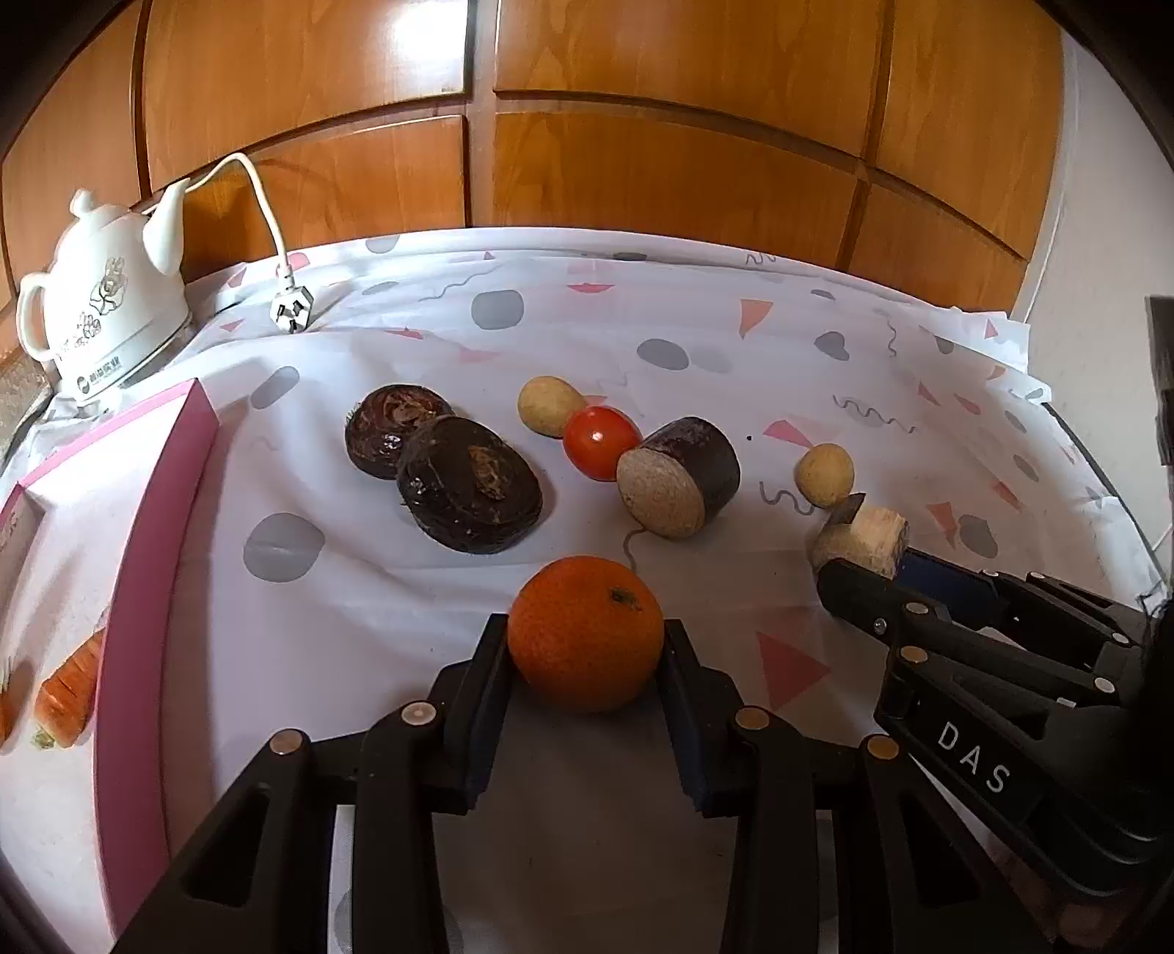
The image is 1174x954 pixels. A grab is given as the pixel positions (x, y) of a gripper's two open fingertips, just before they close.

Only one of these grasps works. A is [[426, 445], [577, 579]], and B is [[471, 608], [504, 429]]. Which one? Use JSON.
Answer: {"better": "B", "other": "blocked"}

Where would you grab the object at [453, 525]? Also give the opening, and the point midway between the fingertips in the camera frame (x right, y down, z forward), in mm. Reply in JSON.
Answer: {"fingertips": [[373, 512], [572, 491]], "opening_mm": 67, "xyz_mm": [-36, -3, 144]}

